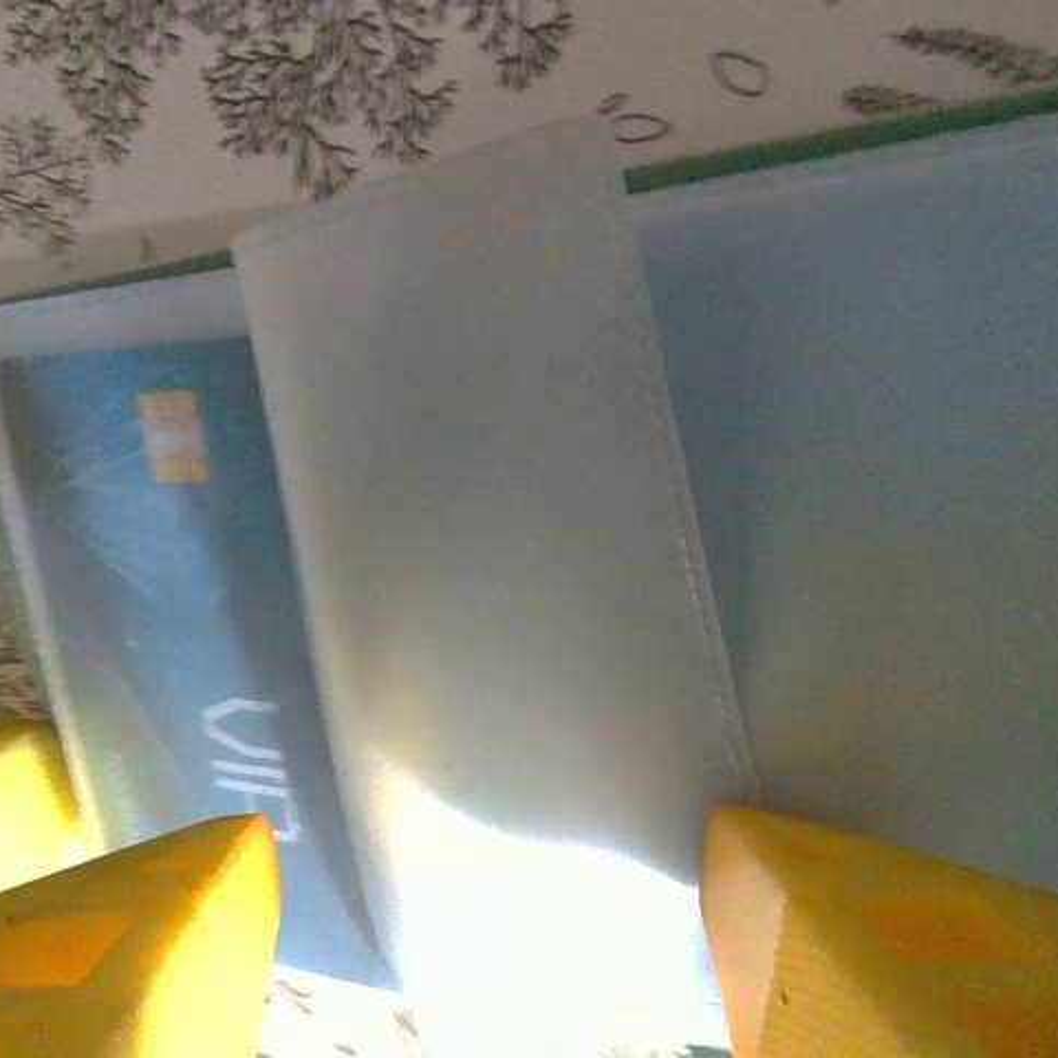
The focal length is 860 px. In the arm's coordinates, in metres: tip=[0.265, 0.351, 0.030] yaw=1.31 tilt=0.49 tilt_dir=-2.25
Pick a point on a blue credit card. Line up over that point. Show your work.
Blue credit card: at (144, 457)
Where the gripper would land: (507, 834)
Offset right in the picture ≈ -0.046 m
Offset up in the picture ≈ 0.041 m
Picture right, in the arm's axes = (cos(yaw), sin(yaw)) = (cos(1.31), sin(1.31)) = (0.258, 0.966)
Picture up, in the arm's axes = (-sin(yaw), cos(yaw)) = (-0.966, 0.258)
Move = offset right × picture right + offset up × picture up = -0.046 × (0.258, 0.966) + 0.041 × (-0.966, 0.258) = (-0.051, -0.034) m
Goal = tip + move = (0.265, 0.351) + (-0.051, -0.034) = (0.214, 0.317) m
Length of the move = √((-0.051)² + (-0.034)²) = 0.061 m
Lined up before moving (within 0.02 m)? 0.061 ≥ 0.02, so no
